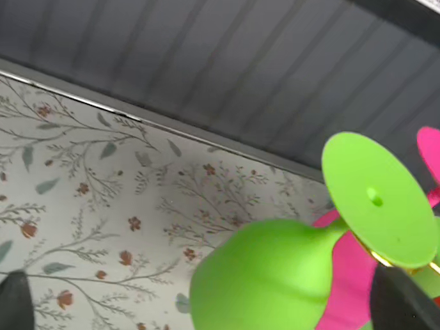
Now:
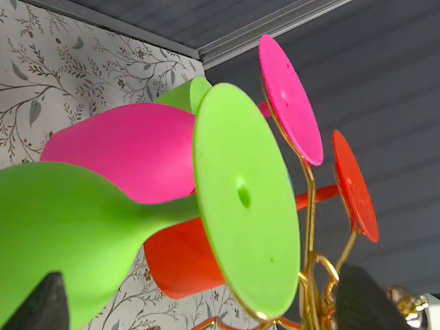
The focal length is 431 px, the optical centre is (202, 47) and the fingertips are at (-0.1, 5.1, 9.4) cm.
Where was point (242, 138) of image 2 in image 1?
[371, 165]
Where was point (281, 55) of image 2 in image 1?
out of view
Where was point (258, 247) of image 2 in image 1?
[383, 228]
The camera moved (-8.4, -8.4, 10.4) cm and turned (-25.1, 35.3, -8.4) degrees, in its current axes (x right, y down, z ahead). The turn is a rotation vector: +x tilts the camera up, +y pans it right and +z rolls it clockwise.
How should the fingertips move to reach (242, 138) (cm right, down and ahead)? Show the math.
Match in image 1: (371, 165)
Lens distortion: small
Corrected for the turn = (371, 165) rotated by (25.1, -35.3, 8.4) degrees = (87, -31)
Parallax in y = -31 − 138 = -169 px
Pixels from centre = -31 − 47 = -78 px
Depth = (focal length × move down − pixels from centre × move ahead) ÷ parallax = (431 × (-8.4) − (-78) × 10.4) ÷ (-169) = (-3620.4 − (-811.2)) ÷ (-169) = -2809.2 ÷ (-169) = 16.6 cm
Right of the camera ≈ 1.5 cm
Down from the camera ≈ 3.3 cm
From the fingertips = (right, down, depth) − fingertips = (1.5, 3.3, 16.6) − (-0.1, 5.1, 9.4) = (1.6, -1.8, 7.2) cm
Would closing now pinch that exact spot? no
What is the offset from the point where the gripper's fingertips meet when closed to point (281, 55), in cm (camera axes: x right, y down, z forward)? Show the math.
Match in image 1: out of view, so can't triangulate
Depth by eye ≈ 27.5 cm
Right of the camera = (x − centre x) × depth ÷ focal length = (281 − 202) × 27.5 ÷ 431 = 5.0 cm
Down from the camera = (y − centre y) × depth ÷ focal length = (55 − 47) × 27.5 ÷ 431 = 0.5 cm
From the fingertips = (right, down, depth) − fingertips = (5.0, 0.5, 27.5) − (-0.1, 5.1, 9.4) = (5.1, -4.6, 18.1) cm
Would closing now pinch that exact spot? no
